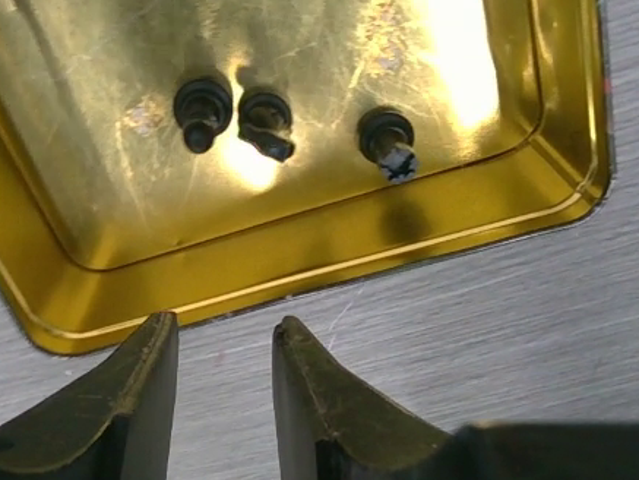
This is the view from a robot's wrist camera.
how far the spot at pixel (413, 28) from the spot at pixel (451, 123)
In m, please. 0.034
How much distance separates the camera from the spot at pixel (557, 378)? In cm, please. 27.6
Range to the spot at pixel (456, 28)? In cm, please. 19.7
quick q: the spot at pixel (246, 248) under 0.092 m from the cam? no
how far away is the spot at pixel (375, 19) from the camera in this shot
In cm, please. 19.3
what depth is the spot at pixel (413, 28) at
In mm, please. 195
